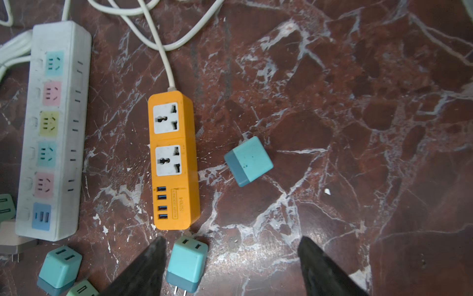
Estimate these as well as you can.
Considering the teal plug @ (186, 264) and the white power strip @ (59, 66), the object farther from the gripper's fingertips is the white power strip.
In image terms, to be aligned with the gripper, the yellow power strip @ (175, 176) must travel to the right.
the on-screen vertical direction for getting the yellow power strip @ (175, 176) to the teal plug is down
